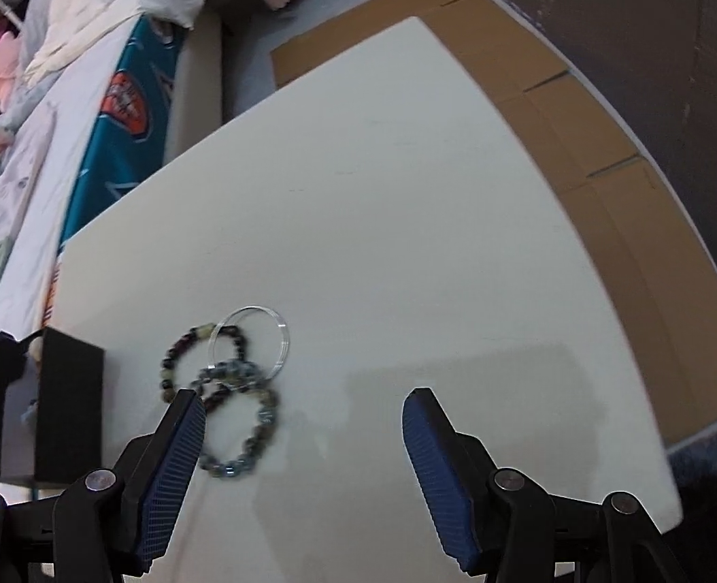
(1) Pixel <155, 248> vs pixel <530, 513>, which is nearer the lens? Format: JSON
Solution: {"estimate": "pixel <530, 513>"}
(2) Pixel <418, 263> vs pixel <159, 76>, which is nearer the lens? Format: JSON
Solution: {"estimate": "pixel <418, 263>"}
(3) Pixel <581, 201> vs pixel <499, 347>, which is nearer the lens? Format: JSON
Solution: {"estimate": "pixel <499, 347>"}
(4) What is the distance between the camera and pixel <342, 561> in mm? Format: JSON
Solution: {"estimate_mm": 162}
